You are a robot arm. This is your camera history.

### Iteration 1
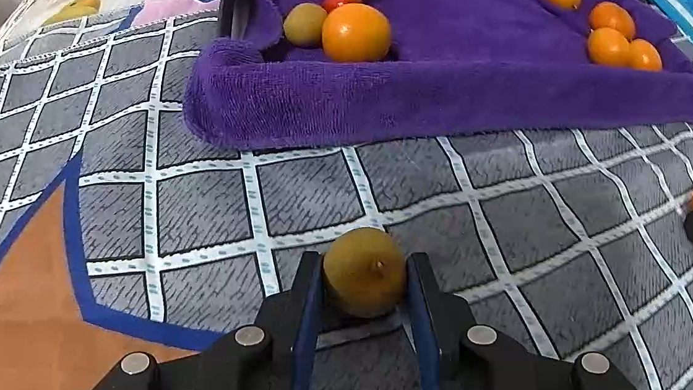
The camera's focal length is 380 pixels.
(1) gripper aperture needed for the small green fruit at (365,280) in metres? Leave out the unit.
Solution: 0.025
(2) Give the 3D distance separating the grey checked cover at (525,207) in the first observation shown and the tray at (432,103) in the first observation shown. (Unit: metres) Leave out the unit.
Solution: 0.059

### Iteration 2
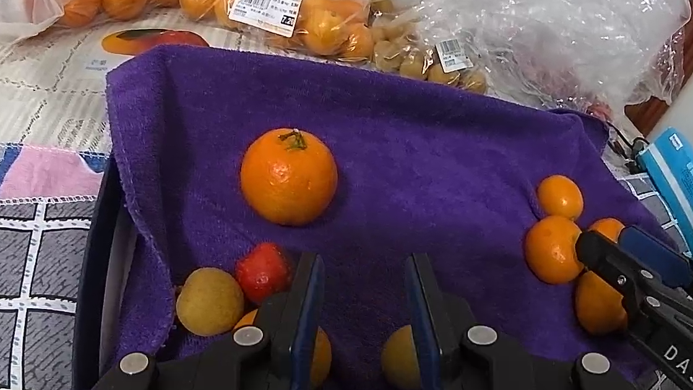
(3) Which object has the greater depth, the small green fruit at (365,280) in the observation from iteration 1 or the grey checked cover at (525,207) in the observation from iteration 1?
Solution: grey checked cover
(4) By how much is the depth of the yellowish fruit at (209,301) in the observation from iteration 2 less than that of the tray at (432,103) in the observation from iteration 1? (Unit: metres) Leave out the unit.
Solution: 0.036
